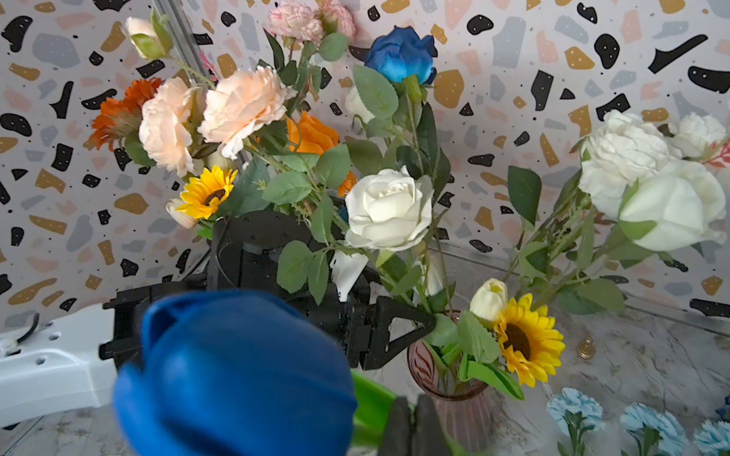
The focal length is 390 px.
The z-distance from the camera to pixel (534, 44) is 20in.
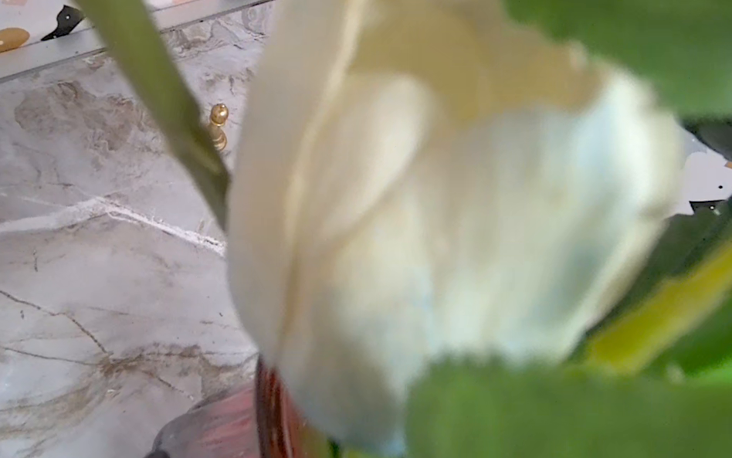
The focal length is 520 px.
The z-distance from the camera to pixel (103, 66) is 14in.
